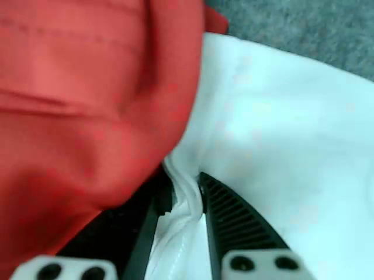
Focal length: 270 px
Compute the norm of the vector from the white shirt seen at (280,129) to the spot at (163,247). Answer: 7.8 centimetres
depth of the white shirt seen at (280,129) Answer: 11.7 centimetres
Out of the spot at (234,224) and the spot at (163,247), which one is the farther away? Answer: the spot at (163,247)
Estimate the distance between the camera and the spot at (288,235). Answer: 12.8 centimetres
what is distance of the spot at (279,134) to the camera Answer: 11.7 centimetres
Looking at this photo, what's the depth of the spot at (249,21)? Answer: 10.3 centimetres
